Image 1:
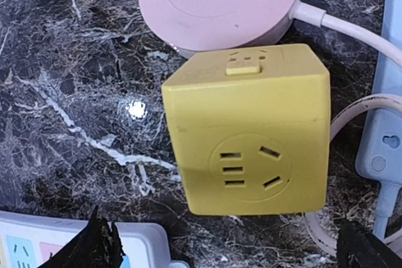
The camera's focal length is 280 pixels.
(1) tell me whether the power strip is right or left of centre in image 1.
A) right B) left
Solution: B
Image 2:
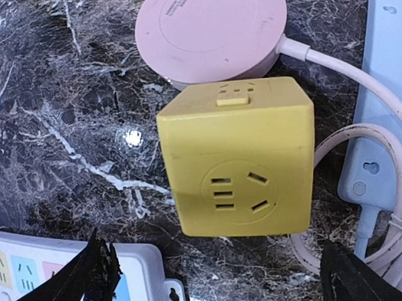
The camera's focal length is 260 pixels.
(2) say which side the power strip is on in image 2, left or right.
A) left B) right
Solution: A
